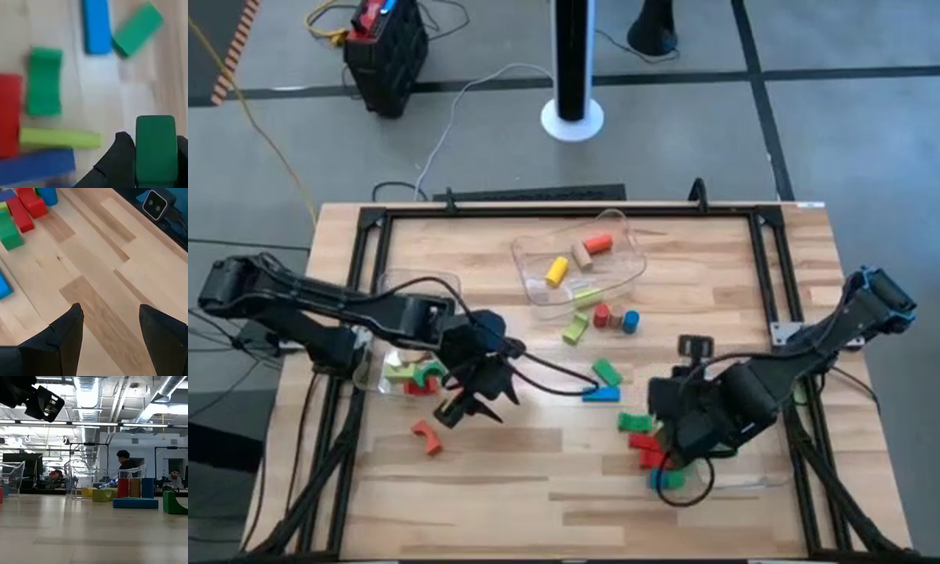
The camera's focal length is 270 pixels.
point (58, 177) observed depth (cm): 27
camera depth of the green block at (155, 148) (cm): 9
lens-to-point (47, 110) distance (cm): 24
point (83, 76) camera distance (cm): 28
